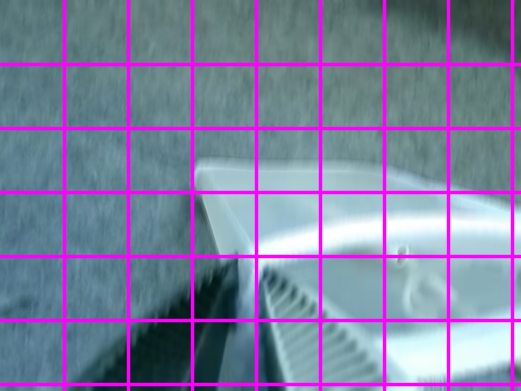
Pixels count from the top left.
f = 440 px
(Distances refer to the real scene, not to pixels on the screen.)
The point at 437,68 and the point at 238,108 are 160 millimetres apart.
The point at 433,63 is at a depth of 359 millimetres.
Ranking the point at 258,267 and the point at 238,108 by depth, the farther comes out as the point at 238,108.
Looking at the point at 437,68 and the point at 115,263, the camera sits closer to the point at 115,263.
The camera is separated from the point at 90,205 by 317 millimetres.
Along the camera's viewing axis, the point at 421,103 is 349 millimetres out.
